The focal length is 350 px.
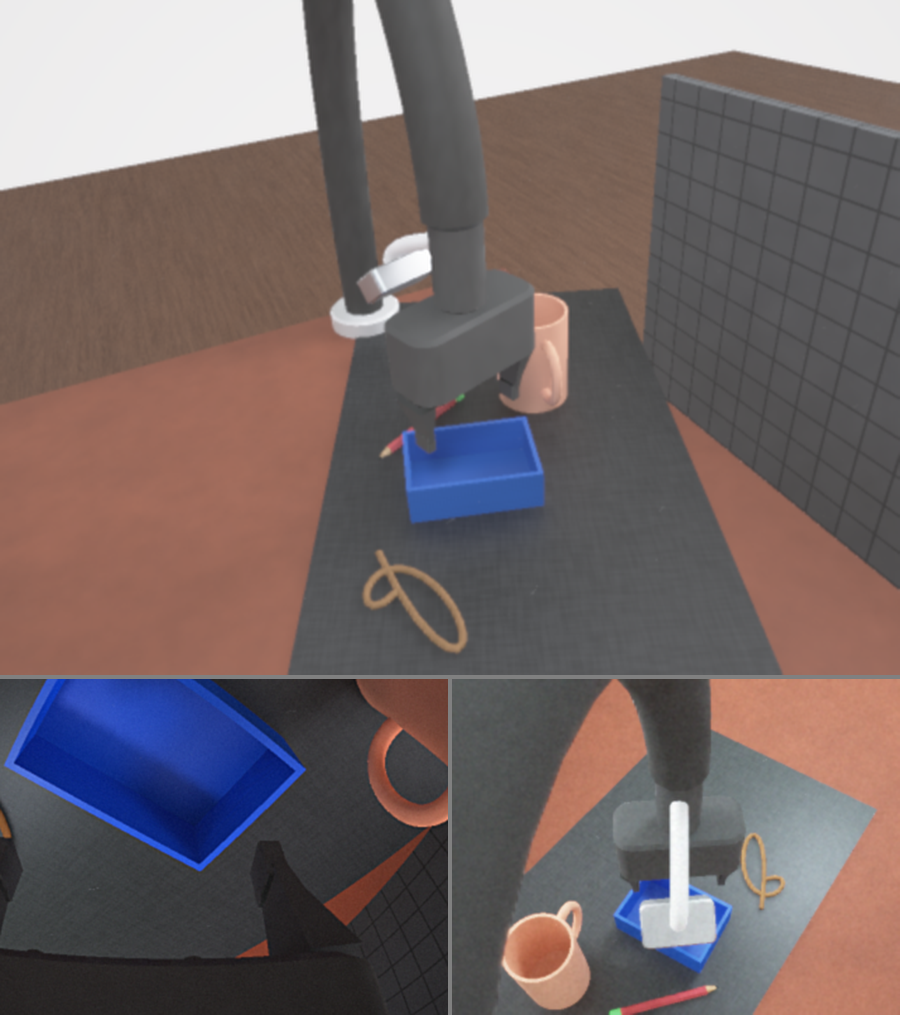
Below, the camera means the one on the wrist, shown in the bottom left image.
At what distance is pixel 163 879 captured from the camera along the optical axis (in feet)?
0.839

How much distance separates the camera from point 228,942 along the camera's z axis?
0.323 meters

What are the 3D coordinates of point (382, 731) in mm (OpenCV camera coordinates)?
(88, -60, 172)

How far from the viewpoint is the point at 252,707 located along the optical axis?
18.0 cm

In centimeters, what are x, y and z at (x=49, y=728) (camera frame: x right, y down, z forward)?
(-9.2, -6.4, 16.5)

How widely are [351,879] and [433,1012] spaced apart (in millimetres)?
364

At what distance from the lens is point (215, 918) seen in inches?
11.63

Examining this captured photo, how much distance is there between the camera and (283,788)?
172mm

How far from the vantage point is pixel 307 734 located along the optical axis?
0.195 metres

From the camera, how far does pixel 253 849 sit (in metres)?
0.249

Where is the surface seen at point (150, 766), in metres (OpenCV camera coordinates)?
(-0.041, -0.045, 0.191)

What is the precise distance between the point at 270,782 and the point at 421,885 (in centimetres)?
50.1

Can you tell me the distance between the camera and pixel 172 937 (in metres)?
0.307

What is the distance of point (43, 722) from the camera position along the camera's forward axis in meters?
0.162
